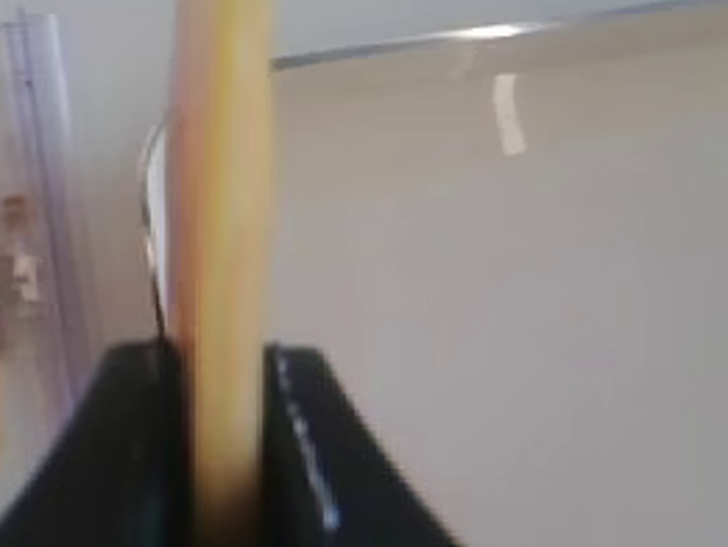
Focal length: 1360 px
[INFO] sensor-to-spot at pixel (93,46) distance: 14 in.
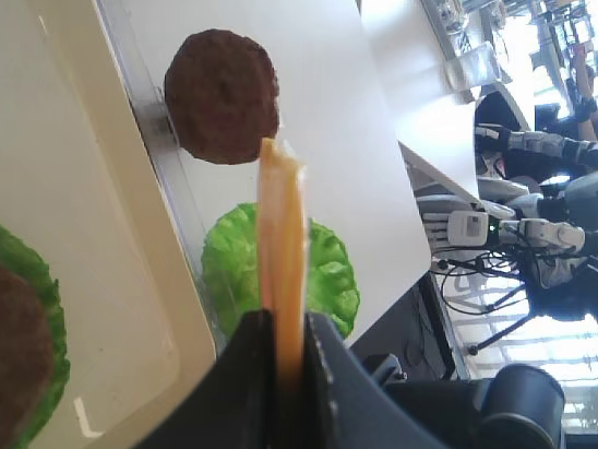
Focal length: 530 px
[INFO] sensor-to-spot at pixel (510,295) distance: 107 in.
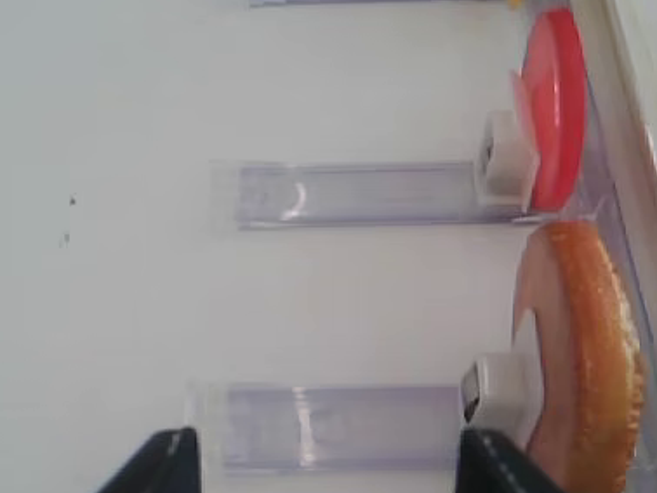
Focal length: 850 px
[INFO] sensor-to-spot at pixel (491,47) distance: 18 in.
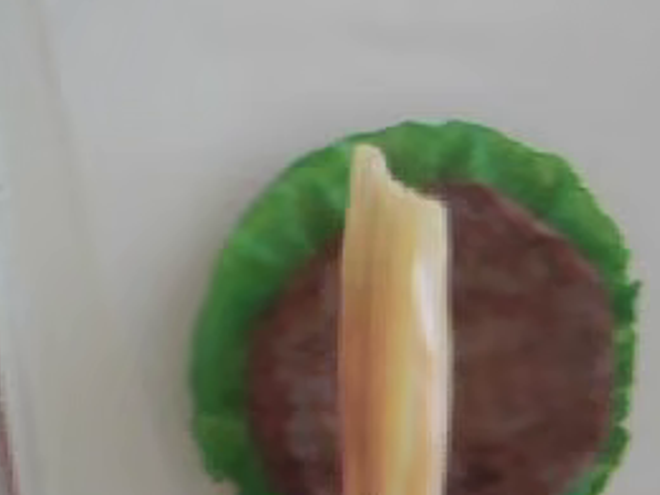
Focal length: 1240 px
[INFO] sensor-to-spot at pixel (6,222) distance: 11 in.
